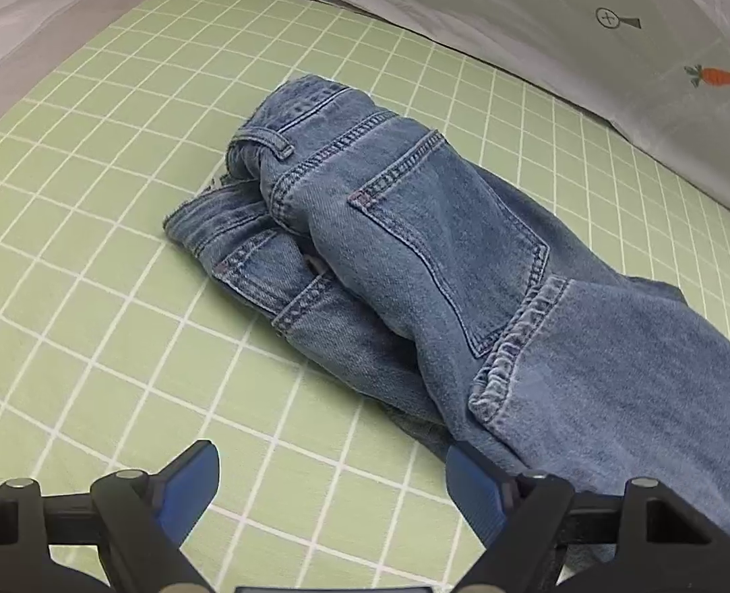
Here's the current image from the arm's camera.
The distance of point (61, 25) from the green checked sheet at pixel (28, 279) is about 37 centimetres.
Of point (61, 25) and the green checked sheet at pixel (28, 279), the one in front from the camera's view is the green checked sheet at pixel (28, 279).
Point (421, 485) appears at a camera distance of 28 centimetres.
The depth at point (45, 197) is 32 centimetres.
